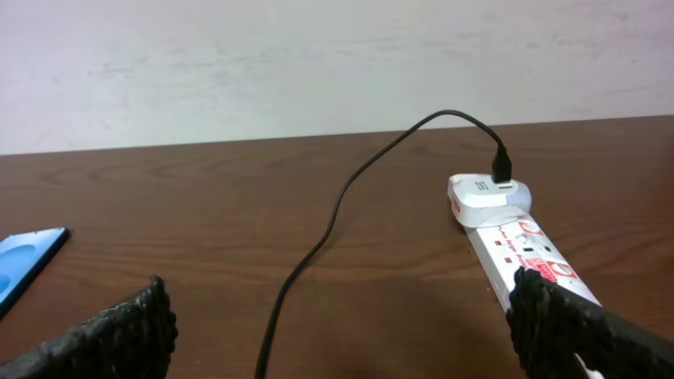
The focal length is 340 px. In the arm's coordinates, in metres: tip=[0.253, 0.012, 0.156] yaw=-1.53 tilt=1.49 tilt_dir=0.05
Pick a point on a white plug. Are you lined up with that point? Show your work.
White plug: pixel (487, 198)
Where the gripper would land if it went straight down: below the image
Error right in the image: about 0.133 m
Error up in the image: about 0.206 m
Image right, in the arm's axes = (cos(yaw), sin(yaw)) = (cos(-1.53), sin(-1.53)) = (0.041, -0.999)
Image up, in the arm's axes = (-sin(yaw), cos(yaw)) = (0.999, 0.041)
Move = error right * image right + error up * image up = 0.133 * (0.041, -0.999) + 0.206 * (0.999, 0.041) = (0.211, -0.124) m
New position = tip + move = (0.253, 0.012) + (0.211, -0.124) = (0.464, -0.112) m
Length of the move = sqrt(0.211^2 + (-0.124)^2) = 0.245 m
Lined up (within 0.02 m)? 0.245 >= 0.02, so no
